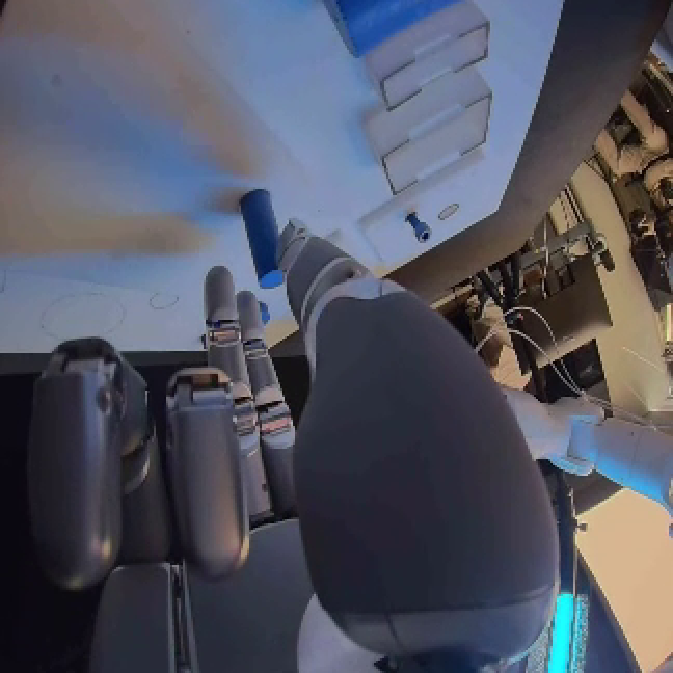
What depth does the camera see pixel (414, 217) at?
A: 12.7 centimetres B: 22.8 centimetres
B

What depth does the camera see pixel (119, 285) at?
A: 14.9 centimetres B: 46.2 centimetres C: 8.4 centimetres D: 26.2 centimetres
A

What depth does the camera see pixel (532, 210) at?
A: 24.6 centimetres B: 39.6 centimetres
B

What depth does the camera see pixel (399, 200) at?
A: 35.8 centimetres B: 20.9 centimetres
B

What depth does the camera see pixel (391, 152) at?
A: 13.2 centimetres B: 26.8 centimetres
A

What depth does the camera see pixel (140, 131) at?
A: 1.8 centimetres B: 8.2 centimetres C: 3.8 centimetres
B

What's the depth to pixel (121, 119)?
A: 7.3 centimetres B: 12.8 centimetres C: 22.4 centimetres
A

